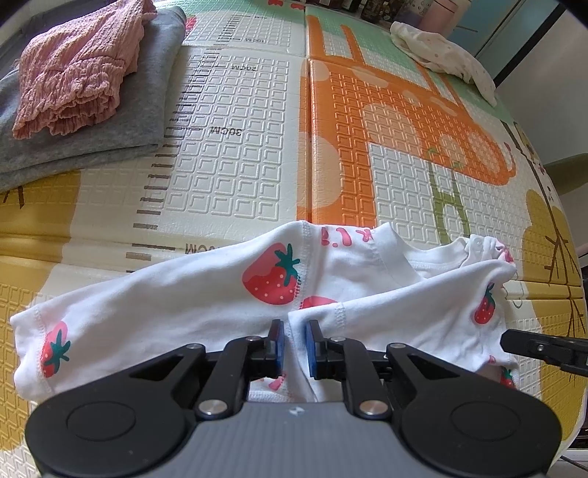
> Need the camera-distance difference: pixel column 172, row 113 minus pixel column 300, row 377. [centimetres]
Along the optical axis, pixel column 172, row 113 is offset behind pixel column 300, row 377 by 5.7 centimetres.
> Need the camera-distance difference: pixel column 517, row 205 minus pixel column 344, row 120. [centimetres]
Along the optical axis, pixel column 517, row 205 is offset behind pixel column 344, row 120 by 4.5 centimetres.
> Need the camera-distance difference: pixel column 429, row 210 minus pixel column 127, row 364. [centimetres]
Along the optical axis, pixel column 429, row 210 is offset behind pixel column 127, row 364 by 10.1 centimetres.
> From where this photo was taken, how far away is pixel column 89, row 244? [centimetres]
Pixel column 89, row 244 lies at roughly 16.2 centimetres from the camera.
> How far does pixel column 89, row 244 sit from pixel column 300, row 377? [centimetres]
The distance separating pixel column 300, row 377 and pixel column 89, row 244 is roughly 17.7 centimetres.
